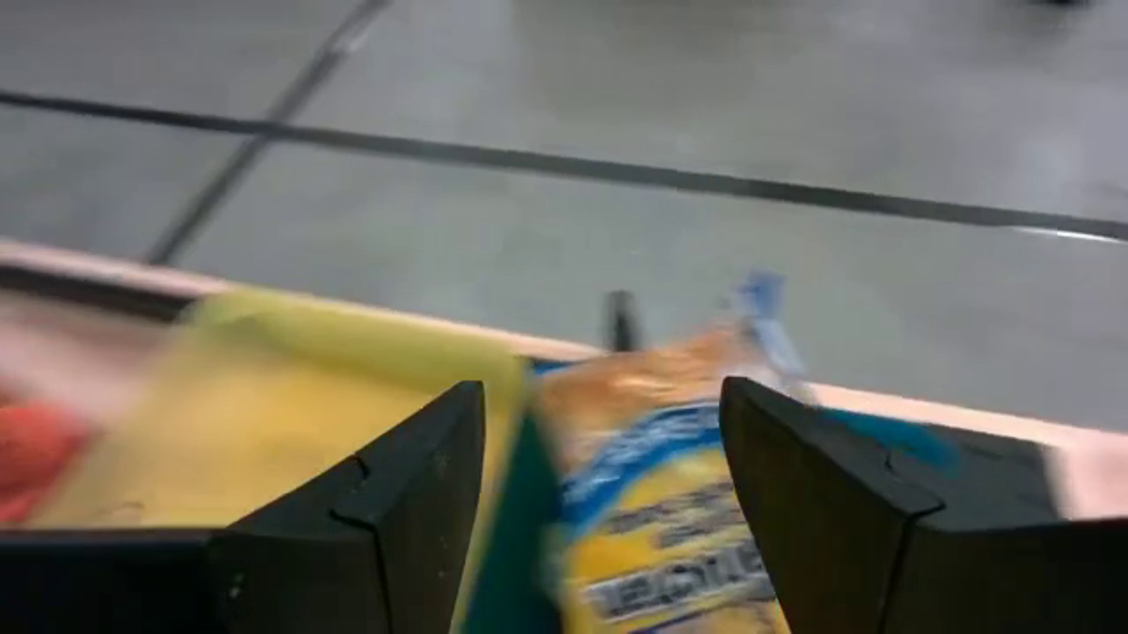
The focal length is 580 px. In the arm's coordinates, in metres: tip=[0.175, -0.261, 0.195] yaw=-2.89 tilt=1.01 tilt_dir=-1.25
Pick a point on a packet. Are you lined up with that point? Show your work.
Packet: at (660, 564)
Spot straight below the gripper: (625, 567)
Offset right in the picture ≈ 0.013 m
Offset up in the picture ≈ 0.001 m
Picture right, in the arm's axes = (cos(yaw), sin(yaw)) = (cos(-2.89), sin(-2.89)) = (-0.969, -0.249)
Picture up, in the arm's axes = (-sin(yaw), cos(yaw)) = (0.249, -0.969)
Move = offset right × picture right + offset up × picture up = 0.013 × (-0.969, -0.249) + 0.001 × (0.249, -0.969) = (-0.012, -0.004) m
New position = tip + move = (0.175, -0.261) + (-0.012, -0.004) = (0.163, -0.265) m
Length of the move = √((-0.012)² + (-0.004)²) = 0.013 m
Lined up (within 0.02 m)? 0.013 < 0.02, so yes
